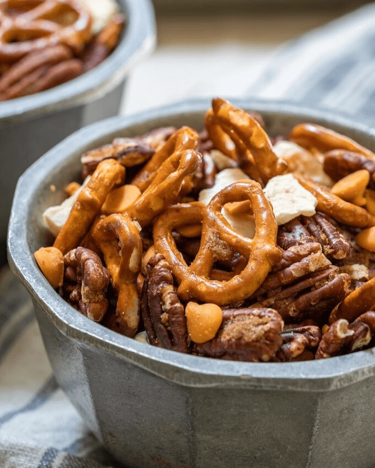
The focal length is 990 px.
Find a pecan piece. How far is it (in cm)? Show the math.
Position in the image: (309, 295)
Edges: (249, 306), (349, 282)
Size in pixels = √((349 − 249)² + (306 − 282)²) = 103 px
True size ≈ 3.1 cm
Depth = focal length × true size ÷ size in pixels = 990 × 3.1 ÷ 103 = 29.8 cm
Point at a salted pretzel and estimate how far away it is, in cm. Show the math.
Position in the image: (220, 245)
Edges: (173, 273), (272, 214)
Size in pixels = √((272 − 173)² + (273 − 214)²) = 115 px
True size ≈ 3.6 cm
Depth = focal length × true size ÷ size in pixels = 990 × 3.6 ÷ 115 = 31.0 cm
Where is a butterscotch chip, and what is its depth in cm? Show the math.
Position in the image: (51, 265)
Edges: (43, 247), (59, 286)
Size in pixels = √((59 − 43)² + (286 − 247)²) = 42 px
True size ≈ 1.4 cm
Depth = focal length × true size ÷ size in pixels = 990 × 1.4 ÷ 42 = 33.0 cm
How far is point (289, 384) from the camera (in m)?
0.275
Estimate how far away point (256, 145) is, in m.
0.335
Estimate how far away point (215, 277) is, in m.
0.309
